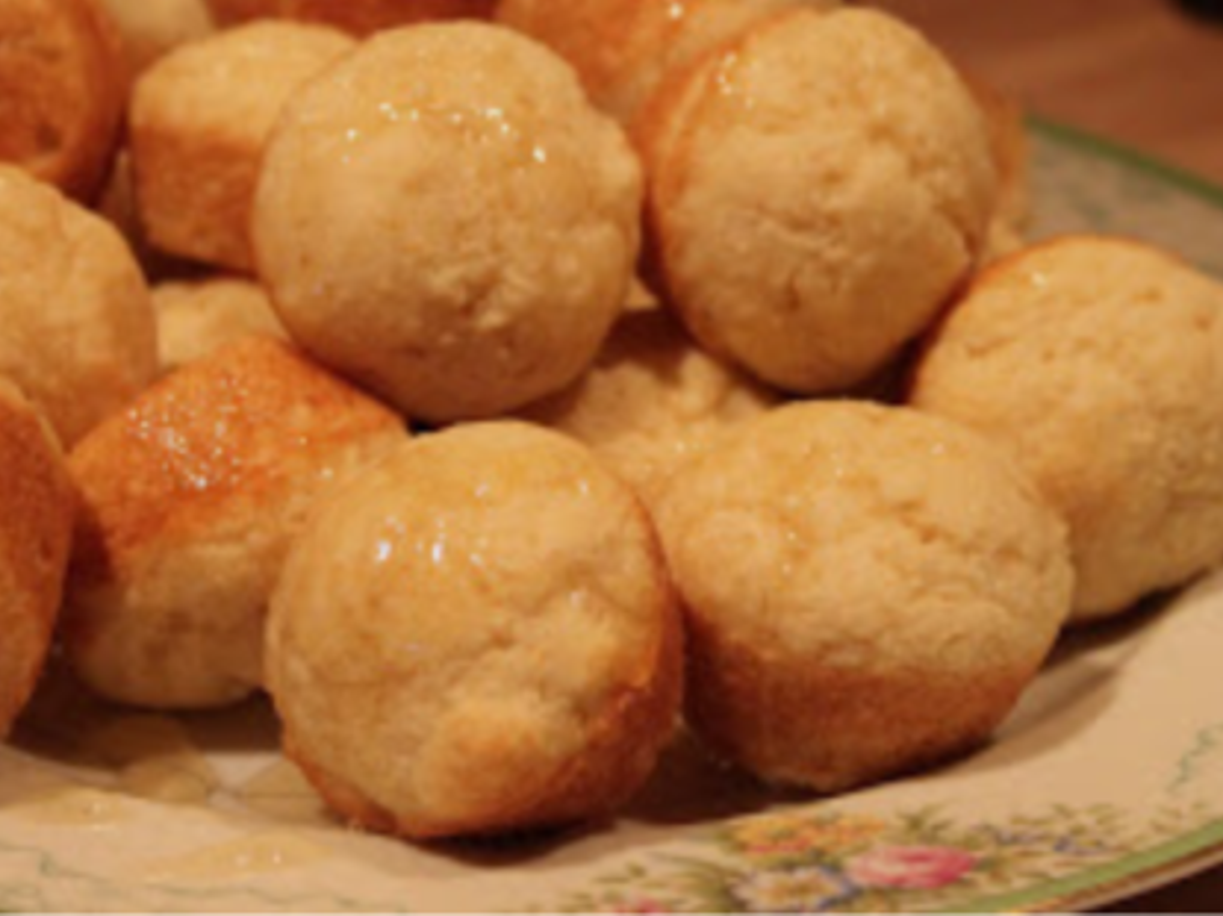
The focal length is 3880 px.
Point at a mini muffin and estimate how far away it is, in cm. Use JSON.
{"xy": [475, 637], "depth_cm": 40.8}
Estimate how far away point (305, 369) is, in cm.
45.9
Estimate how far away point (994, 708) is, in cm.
43.6
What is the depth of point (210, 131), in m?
0.494
